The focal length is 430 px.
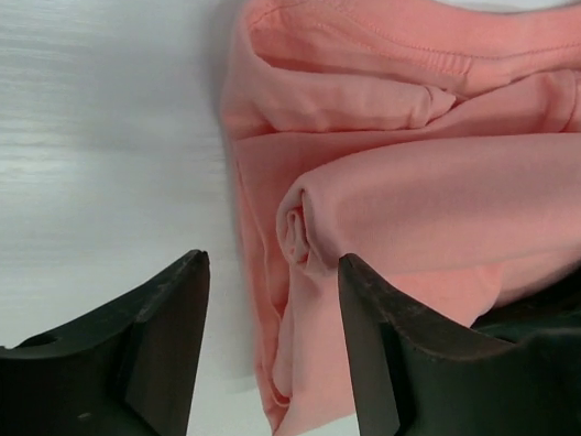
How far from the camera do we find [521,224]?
0.18 metres

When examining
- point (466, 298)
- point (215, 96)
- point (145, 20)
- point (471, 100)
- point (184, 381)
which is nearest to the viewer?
point (184, 381)

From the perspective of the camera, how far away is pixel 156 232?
0.20m

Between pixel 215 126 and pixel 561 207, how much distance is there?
0.15 metres

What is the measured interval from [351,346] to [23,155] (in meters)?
0.14

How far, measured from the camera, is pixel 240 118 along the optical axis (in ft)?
0.59

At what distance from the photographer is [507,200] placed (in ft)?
0.58

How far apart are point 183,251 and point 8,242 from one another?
0.07m

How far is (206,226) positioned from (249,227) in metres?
0.02

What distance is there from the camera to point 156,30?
16.0 centimetres

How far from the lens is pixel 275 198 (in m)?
0.19

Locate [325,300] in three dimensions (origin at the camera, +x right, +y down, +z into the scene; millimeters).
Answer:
(14, 34, 180)

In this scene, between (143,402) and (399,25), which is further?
(399,25)

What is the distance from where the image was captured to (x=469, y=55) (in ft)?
0.65

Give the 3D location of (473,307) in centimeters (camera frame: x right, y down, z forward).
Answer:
(10.0, 4.9, 23.5)

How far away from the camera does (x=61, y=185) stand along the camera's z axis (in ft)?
0.59

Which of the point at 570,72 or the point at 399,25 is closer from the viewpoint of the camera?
the point at 399,25

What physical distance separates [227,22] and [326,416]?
7.80 inches

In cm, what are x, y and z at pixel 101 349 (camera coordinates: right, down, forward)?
(-3.0, 2.1, 6.8)

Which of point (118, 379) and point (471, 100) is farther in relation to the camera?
point (471, 100)

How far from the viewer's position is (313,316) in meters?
0.18

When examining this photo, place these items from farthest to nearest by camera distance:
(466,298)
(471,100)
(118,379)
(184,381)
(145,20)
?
(466,298)
(471,100)
(145,20)
(184,381)
(118,379)

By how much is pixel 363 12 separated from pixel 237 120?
2.66 inches
